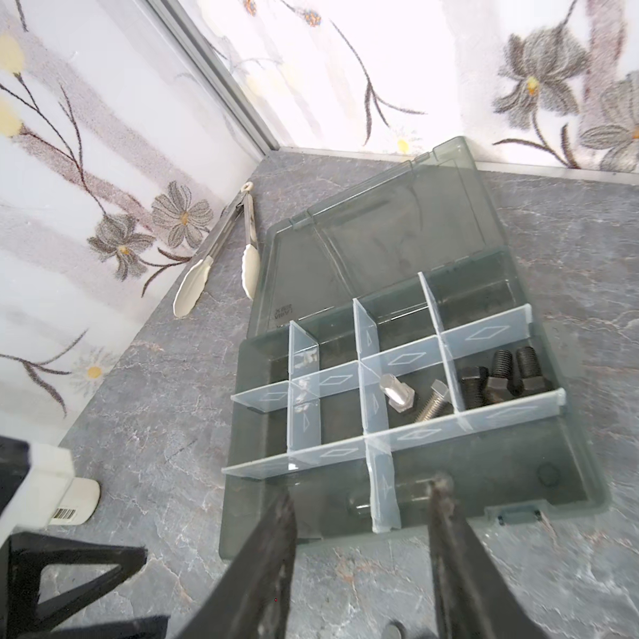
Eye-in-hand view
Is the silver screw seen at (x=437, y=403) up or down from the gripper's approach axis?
To aim directly at the silver screw seen at (x=437, y=403), the end effector must shift, in its own frame, down.

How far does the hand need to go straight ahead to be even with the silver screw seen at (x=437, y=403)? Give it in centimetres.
The silver screw seen at (x=437, y=403) lies ahead of the gripper tips, along the gripper axis, by 18.2 cm.

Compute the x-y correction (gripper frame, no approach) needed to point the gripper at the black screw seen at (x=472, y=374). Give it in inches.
The sideways and vertical offset from the gripper's axis to the black screw seen at (x=472, y=374) is 3.8 in to the right and 3.7 in down.

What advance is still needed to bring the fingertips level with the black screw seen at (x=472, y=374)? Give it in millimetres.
The approach depth from the fingertips to the black screw seen at (x=472, y=374) is about 182 mm.

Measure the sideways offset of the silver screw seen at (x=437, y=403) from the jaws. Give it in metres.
The sideways correction needed to align the end effector with the silver screw seen at (x=437, y=403) is 0.070 m to the right.

